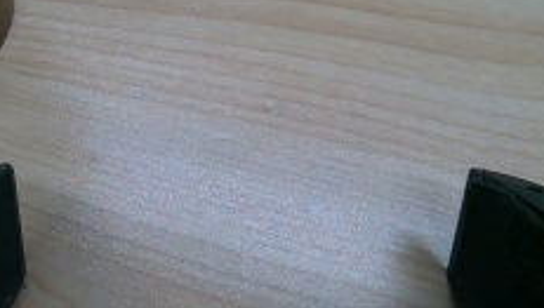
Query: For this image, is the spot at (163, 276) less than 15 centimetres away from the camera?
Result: Yes
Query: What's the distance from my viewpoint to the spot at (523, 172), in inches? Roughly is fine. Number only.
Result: 5
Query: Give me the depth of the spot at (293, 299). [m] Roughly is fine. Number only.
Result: 0.10
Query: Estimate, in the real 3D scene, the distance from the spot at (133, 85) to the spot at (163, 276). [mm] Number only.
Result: 46
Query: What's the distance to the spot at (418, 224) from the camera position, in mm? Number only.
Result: 111
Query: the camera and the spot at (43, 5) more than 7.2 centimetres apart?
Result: Yes
